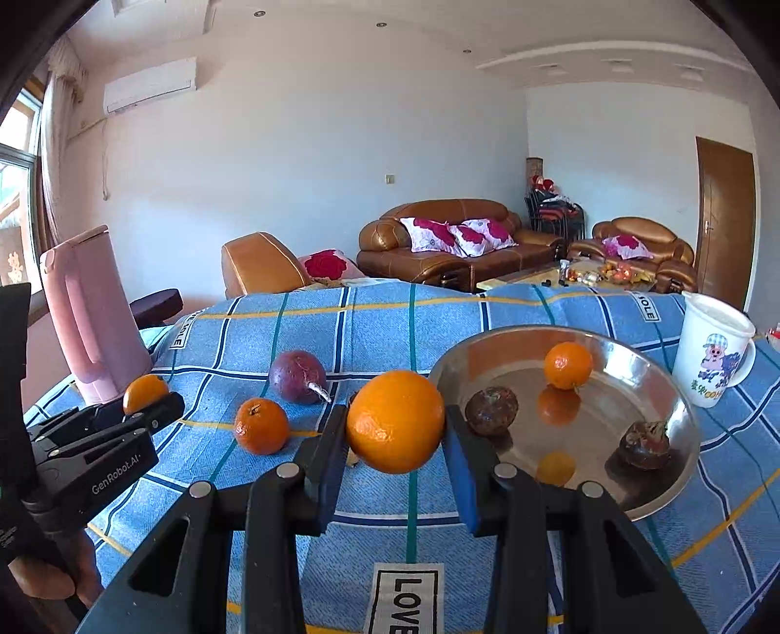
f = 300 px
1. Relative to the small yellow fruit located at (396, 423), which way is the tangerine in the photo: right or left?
right
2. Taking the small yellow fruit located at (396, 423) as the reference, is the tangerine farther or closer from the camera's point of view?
farther
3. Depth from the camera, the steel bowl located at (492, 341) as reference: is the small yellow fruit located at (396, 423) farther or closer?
closer
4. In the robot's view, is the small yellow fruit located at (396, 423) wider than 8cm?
No
